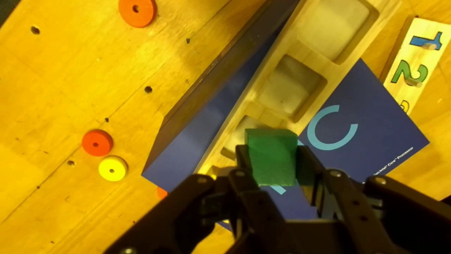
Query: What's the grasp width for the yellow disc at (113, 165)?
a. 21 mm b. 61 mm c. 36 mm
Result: c
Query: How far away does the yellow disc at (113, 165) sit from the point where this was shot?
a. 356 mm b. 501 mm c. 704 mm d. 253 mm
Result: a
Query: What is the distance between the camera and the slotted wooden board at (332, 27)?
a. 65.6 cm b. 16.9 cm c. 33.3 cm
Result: b
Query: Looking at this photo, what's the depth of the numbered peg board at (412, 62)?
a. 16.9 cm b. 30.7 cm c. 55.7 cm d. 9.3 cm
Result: b
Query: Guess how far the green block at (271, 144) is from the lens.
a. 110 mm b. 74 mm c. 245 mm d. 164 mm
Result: d
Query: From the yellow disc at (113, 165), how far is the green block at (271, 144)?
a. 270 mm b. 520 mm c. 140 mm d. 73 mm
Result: a
